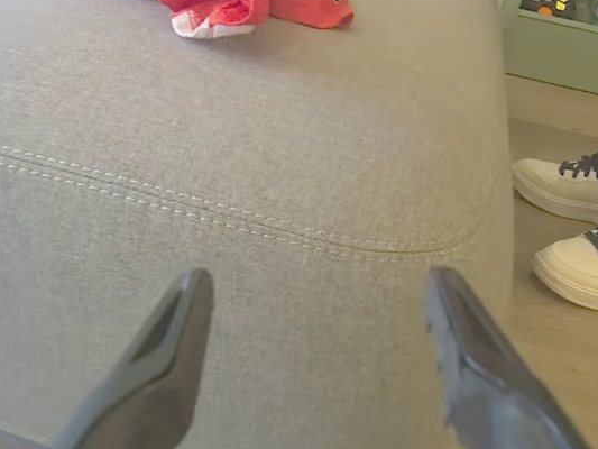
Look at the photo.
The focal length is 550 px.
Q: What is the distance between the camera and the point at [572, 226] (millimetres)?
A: Looks like 941 millimetres.
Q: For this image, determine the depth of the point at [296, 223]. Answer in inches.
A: Looks like 11.0 inches.
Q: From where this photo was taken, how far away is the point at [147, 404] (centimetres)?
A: About 7.6 centimetres.
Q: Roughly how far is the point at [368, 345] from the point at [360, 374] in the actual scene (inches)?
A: Roughly 0.7 inches.
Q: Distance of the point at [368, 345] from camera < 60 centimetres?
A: Yes
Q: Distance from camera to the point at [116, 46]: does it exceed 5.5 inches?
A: Yes
